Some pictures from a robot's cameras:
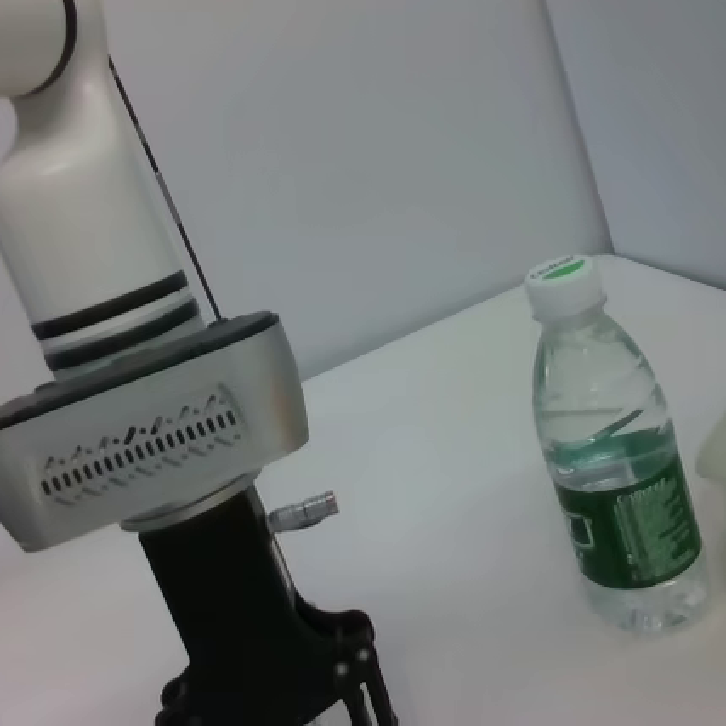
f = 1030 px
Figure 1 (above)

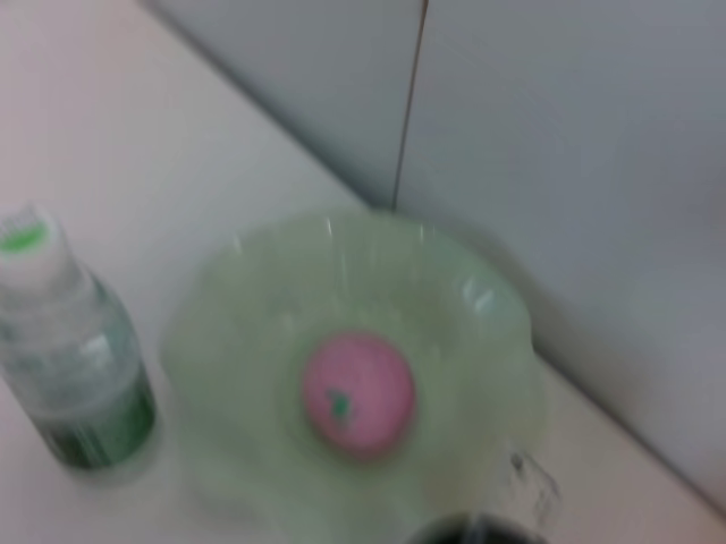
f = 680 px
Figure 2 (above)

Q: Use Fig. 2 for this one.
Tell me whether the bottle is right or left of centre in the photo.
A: Left.
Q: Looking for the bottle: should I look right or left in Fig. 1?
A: Right.
